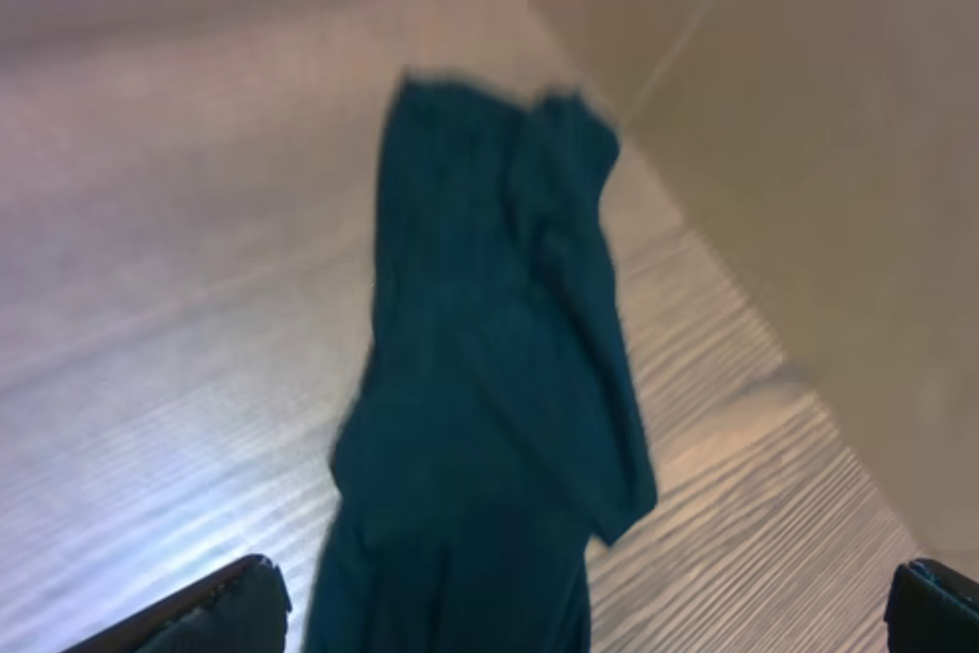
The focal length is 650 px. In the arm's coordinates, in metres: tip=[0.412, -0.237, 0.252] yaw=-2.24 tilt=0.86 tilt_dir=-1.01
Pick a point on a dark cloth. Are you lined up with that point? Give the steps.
Dark cloth: at (492, 466)
Spot straight below the gripper: (400, 601)
Error right in the image: about 0.042 m
Error up in the image: about 0.070 m
Image right, in the arm's axes = (cos(yaw), sin(yaw)) = (cos(-2.24), sin(-2.24)) = (-0.620, -0.784)
Image up, in the arm's axes = (-sin(yaw), cos(yaw)) = (0.784, -0.620)
Move = error right * image right + error up * image up = 0.042 * (-0.620, -0.784) + 0.070 * (0.784, -0.620) = (0.029, -0.076) m
Target = tip + move = (0.412, -0.237) + (0.029, -0.076) = (0.441, -0.313) m
Length of the move = sqrt(0.029^2 + (-0.076)^2) = 0.081 m
Lined up (within 0.02 m)? 0.081 >= 0.02, so no
